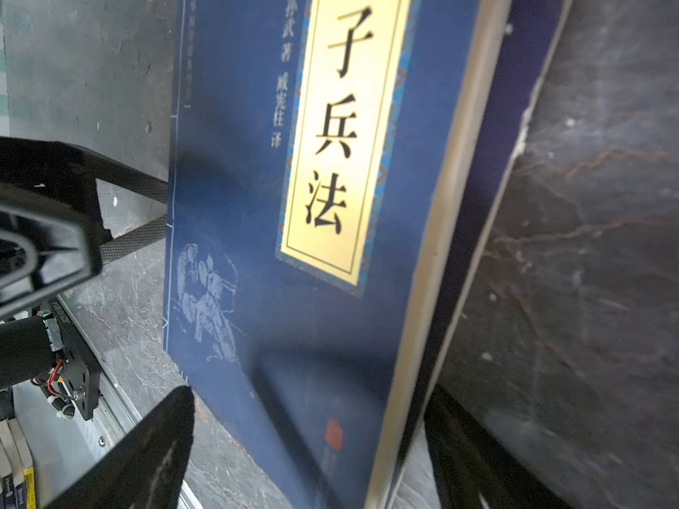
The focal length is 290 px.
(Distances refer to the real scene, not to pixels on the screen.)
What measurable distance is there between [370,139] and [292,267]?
0.143 feet

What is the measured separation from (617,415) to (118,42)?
11.86 inches

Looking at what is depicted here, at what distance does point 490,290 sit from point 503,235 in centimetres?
1.6

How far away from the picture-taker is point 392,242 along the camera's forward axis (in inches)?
2.88

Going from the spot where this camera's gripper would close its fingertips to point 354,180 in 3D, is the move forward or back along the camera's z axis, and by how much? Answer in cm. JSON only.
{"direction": "back", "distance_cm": 1.9}

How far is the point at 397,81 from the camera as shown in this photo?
0.07 m

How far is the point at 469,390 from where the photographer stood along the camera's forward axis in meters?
0.10

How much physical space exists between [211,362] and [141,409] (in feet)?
0.53

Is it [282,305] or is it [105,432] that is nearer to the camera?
[282,305]

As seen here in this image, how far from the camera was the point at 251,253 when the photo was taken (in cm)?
10.4

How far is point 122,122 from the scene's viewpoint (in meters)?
0.19

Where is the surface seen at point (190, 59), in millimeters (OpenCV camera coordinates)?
(-65, -79, 115)

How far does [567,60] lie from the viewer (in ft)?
0.25

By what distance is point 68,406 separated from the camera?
1.043 ft

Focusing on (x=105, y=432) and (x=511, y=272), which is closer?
(x=511, y=272)

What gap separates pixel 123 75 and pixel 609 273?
0.27 metres

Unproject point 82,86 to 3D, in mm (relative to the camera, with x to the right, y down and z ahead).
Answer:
(-220, -134, 216)

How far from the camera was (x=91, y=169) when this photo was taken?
0.14 metres

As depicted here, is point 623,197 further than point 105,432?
No

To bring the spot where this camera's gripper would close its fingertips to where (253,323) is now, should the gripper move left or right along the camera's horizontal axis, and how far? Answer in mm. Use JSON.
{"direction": "left", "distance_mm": 23}

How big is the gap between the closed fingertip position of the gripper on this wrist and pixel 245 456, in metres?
0.10

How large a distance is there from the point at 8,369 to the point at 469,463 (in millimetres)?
408

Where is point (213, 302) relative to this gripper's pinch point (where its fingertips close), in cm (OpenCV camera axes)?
(-4.6, -2.8, 2.6)

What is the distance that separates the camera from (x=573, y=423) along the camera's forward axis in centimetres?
8.5

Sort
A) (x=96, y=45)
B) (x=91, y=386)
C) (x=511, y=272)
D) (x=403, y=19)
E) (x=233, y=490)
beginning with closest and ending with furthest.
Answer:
1. (x=403, y=19)
2. (x=511, y=272)
3. (x=233, y=490)
4. (x=96, y=45)
5. (x=91, y=386)

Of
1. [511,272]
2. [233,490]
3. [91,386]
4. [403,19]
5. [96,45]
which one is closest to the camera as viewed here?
[403,19]

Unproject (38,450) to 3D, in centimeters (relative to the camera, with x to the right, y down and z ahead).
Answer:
(-50.8, 30.9, 43.3)
